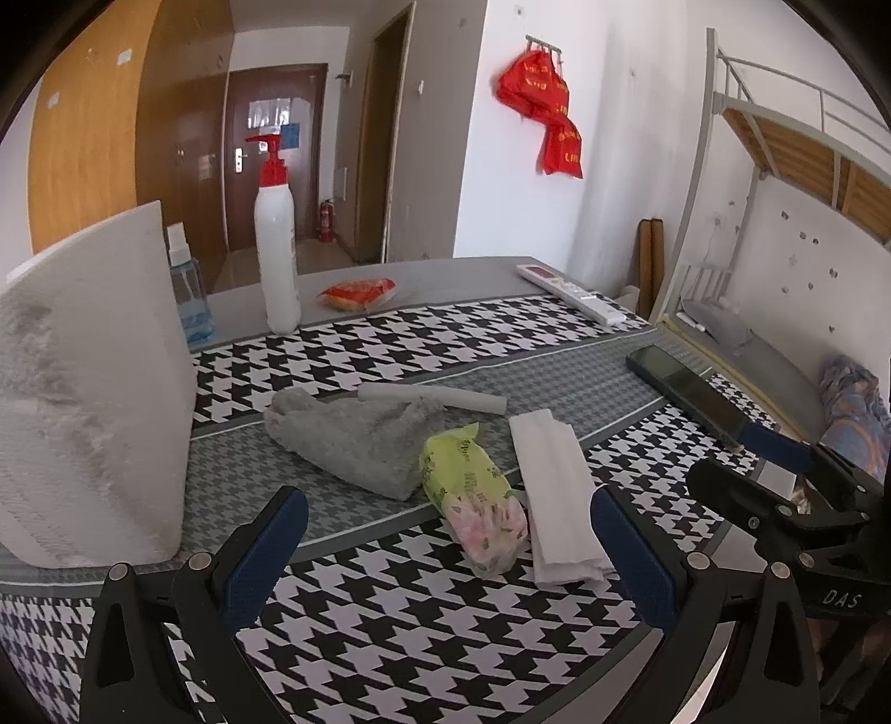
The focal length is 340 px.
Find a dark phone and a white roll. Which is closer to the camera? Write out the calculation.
Dark phone: pixel (651, 363), depth ≈ 32.3 cm
White roll: pixel (369, 390), depth ≈ 24.2 cm
Comparison: 24.2 < 32.3
Answer: white roll
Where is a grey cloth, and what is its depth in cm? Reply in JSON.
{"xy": [366, 443], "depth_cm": 19.6}
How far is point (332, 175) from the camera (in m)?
2.97
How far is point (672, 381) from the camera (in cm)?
30.2
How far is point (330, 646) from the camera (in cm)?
11.5
